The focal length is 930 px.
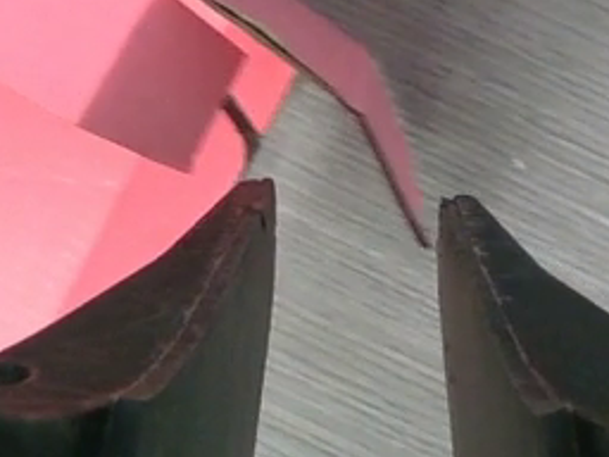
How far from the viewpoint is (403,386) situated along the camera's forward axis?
0.731ft

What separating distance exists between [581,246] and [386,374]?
0.179 feet

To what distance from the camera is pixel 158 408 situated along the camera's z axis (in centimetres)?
6.6

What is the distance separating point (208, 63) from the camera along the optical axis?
13.9 centimetres

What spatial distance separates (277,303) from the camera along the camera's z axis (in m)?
0.22

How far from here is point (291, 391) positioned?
0.751ft

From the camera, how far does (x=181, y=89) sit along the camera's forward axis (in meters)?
0.14

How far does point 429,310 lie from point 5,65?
0.12 meters

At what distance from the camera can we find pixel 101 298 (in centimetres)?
9.9

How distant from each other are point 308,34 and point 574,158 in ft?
0.23

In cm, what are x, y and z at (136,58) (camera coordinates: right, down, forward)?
(-2.2, -2.3, 12.3)

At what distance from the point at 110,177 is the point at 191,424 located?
14.3 centimetres

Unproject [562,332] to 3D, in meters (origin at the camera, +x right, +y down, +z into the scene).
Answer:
(0.024, 0.009, 0.087)

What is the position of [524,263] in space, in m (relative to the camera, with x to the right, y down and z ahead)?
(0.025, 0.004, 0.108)

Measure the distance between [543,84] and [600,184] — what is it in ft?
0.08

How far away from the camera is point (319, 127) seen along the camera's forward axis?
20.4 cm

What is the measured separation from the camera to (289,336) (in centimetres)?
22.4
